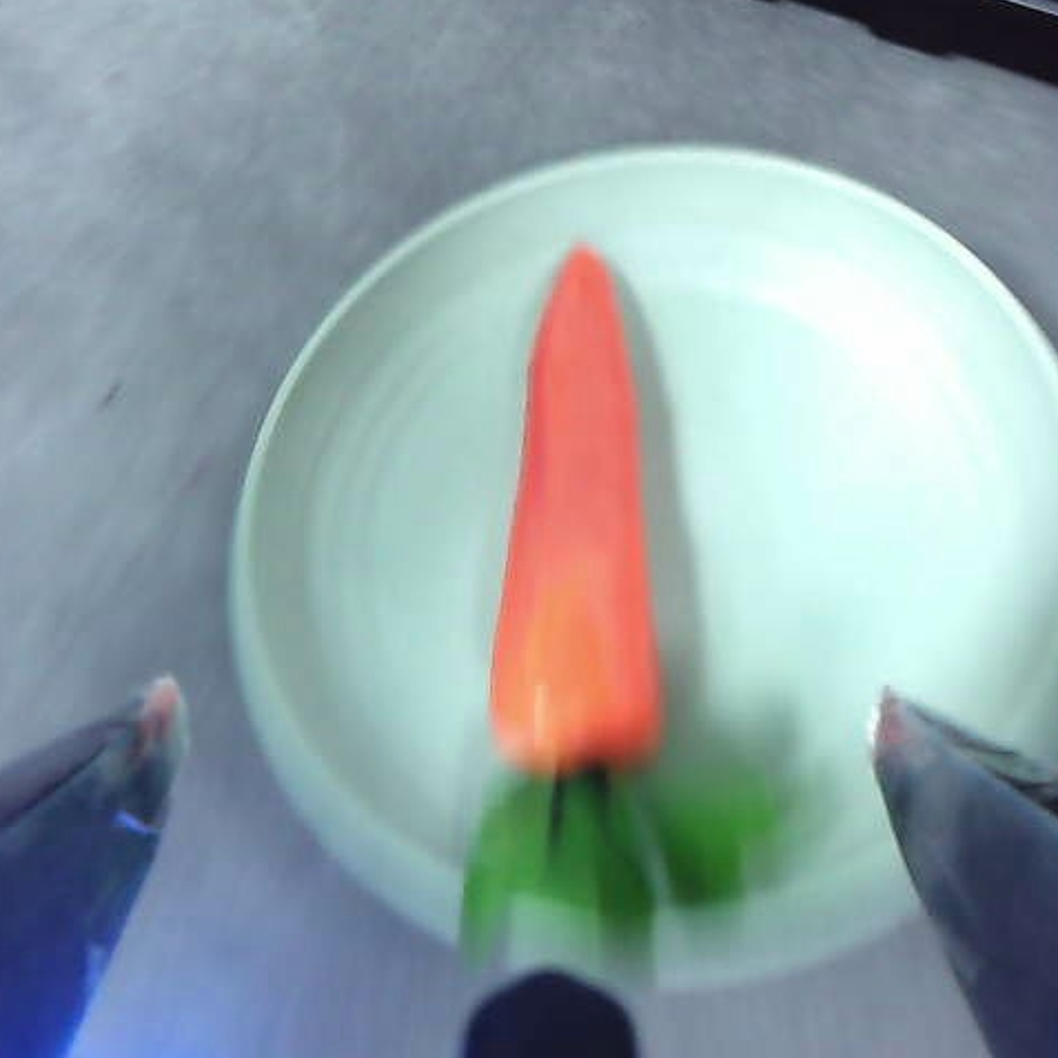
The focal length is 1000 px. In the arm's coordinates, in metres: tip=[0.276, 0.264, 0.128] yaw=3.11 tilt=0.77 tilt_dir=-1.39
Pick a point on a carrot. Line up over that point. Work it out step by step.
Carrot: at (580, 551)
Spot straight below the gripper: (607, 788)
Offset right in the picture ≈ -0.004 m
Offset up in the picture ≈ 0.049 m
Picture right, in the arm's axes = (cos(yaw), sin(yaw)) = (cos(3.11), sin(3.11)) = (-1.000, 0.032)
Picture up, in the arm's axes = (-sin(yaw), cos(yaw)) = (-0.032, -1.000)
Move = offset right * picture right + offset up * picture up = -0.004 * (-1.000, 0.032) + 0.049 * (-0.032, -1.000) = (0.002, -0.049) m
New position = tip + move = (0.276, 0.264) + (0.002, -0.049) = (0.278, 0.215) m
Length of the move = sqrt(0.002^2 + (-0.049)^2) = 0.049 m
Lined up before the move (within 0.02 m)? 0.049 >= 0.02, so no
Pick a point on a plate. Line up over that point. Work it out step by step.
Plate: at (917, 438)
Spot straight below the gripper: (607, 788)
Offset right in the picture ≈ 0.074 m
Offset up in the picture ≈ 0.083 m
Picture right, in the arm's axes = (cos(yaw), sin(yaw)) = (cos(3.11), sin(3.11)) = (-1.000, 0.032)
Picture up, in the arm's axes = (-sin(yaw), cos(yaw)) = (-0.032, -1.000)
Move = offset right * picture right + offset up * picture up = 0.074 * (-1.000, 0.032) + 0.083 * (-0.032, -1.000) = (-0.077, -0.081) m
New position = tip + move = (0.276, 0.264) + (-0.077, -0.081) = (0.199, 0.183) m
Length of the move = sqrt((-0.077)^2 + (-0.081)^2) = 0.112 m
Lined up before the move (within 0.02 m)? 0.112 >= 0.02, so no
